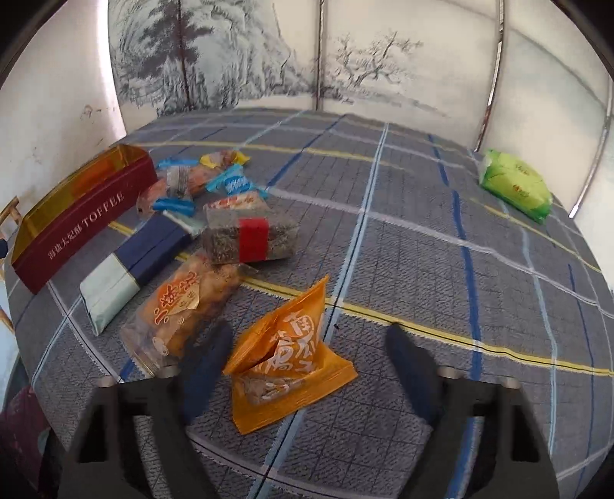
the spot at pixel (395, 450) depth (from camera)	0.09 m
direct distance the spot at pixel (494, 161)–the spot at pixel (307, 318)	0.36 m
which nearer the spot at pixel (203, 349) or the spot at pixel (390, 180)	The spot at pixel (203, 349)
the spot at pixel (494, 161) observed depth	0.25 m
